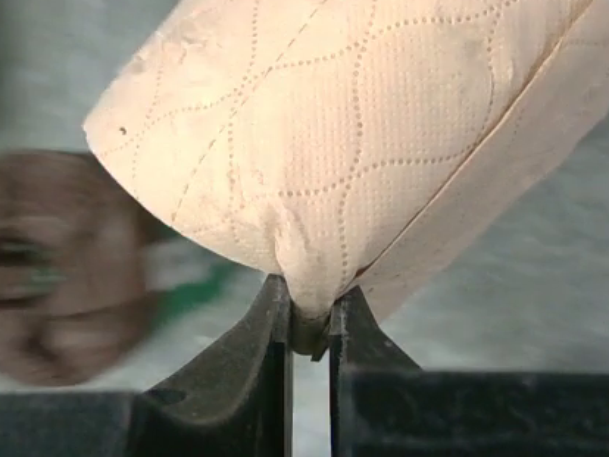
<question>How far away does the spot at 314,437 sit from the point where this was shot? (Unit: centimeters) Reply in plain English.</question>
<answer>Around 35.6 cm.</answer>
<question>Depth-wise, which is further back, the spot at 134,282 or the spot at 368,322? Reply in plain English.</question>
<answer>The farther one is the spot at 134,282.</answer>
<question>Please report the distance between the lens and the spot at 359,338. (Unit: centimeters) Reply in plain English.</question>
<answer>Approximately 10.1 cm.</answer>
